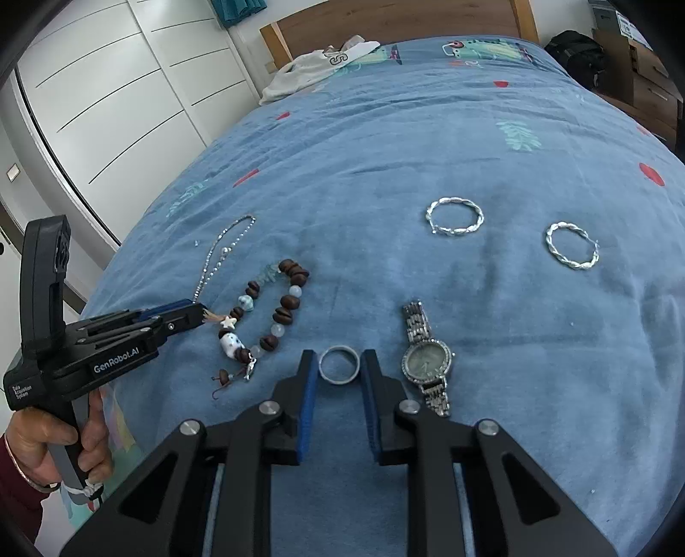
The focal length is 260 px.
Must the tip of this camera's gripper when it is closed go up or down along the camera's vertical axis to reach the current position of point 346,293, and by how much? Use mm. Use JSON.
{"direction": "up", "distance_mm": 34}

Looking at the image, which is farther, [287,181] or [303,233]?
[287,181]

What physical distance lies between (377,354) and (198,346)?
0.406 ft

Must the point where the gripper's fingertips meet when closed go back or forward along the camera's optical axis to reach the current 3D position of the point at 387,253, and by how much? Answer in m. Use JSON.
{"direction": "forward", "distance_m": 0.027}

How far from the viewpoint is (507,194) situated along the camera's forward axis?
15.5cm

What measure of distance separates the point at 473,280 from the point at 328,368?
89 mm

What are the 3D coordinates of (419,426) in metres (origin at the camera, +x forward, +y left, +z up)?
(0.068, -0.024, -0.041)

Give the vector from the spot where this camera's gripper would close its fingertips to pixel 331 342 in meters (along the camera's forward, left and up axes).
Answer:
(0.006, 0.005, 0.009)

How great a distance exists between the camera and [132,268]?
321 mm

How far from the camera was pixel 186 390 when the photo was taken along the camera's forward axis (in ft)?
0.478

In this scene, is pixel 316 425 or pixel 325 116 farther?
pixel 325 116

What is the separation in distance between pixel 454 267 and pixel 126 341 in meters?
0.186

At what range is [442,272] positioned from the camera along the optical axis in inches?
5.39

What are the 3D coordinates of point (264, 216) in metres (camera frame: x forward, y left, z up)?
(0.237, 0.070, 0.069)

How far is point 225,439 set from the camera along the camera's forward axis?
0.067 meters

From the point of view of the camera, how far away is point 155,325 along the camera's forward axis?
0.145 meters

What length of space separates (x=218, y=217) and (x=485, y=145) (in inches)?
12.09

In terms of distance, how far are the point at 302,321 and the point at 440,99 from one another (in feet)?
1.345

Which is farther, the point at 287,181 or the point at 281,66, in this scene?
the point at 281,66

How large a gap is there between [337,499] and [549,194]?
235mm

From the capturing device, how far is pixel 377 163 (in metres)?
0.229

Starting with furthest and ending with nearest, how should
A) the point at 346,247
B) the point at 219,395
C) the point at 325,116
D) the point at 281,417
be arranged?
the point at 325,116 → the point at 346,247 → the point at 219,395 → the point at 281,417

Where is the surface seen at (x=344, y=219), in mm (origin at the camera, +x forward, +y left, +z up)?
(190, -5, 51)

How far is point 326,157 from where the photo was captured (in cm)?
27.9

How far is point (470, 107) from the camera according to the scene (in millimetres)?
281

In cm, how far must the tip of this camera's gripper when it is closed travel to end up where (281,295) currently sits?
6.1

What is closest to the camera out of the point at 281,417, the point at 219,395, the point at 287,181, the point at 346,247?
the point at 281,417
